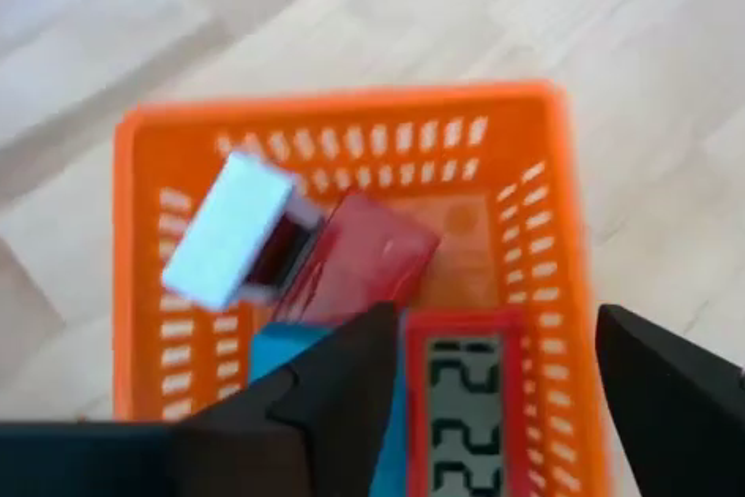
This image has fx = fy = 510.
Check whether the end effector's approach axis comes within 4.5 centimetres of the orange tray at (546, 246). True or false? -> true
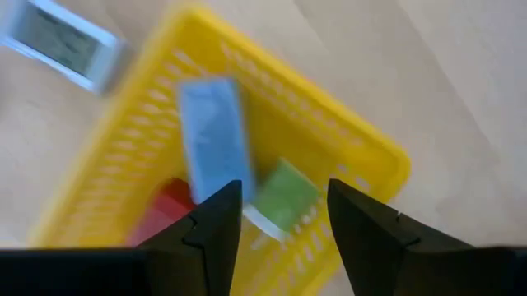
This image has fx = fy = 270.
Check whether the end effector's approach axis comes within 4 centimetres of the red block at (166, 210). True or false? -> false
